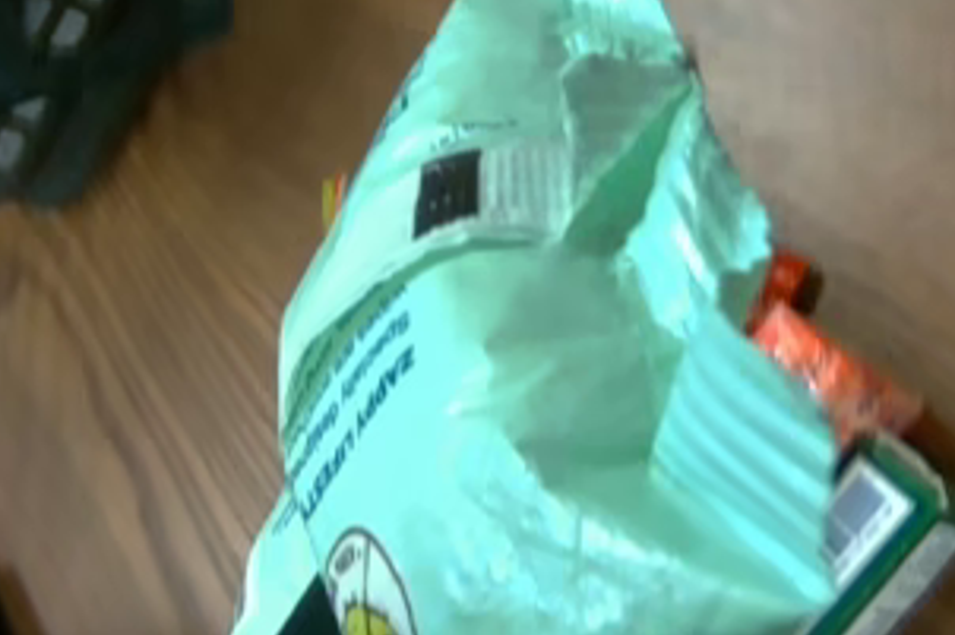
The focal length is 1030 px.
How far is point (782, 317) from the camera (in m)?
0.26
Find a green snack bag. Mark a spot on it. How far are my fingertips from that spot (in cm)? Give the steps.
Where the fingertips would meet: at (475, 572), depth: about 9.5 cm
Green snack bag: at (561, 450), depth: about 6.7 cm
Ahead = object depth - fingertip depth = 6.7 - 9.5 = -2.8 cm
Right of the fingertips: about 0.6 cm
Down from the fingertips: about -1.8 cm
Total distance = sqrt(ahead^2 + right^2 + down^2) = sqrt((-2.8)^2 + 0.6^2 + (-1.8)^2) = 3.4 cm
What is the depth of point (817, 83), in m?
0.32
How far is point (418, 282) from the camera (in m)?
0.08
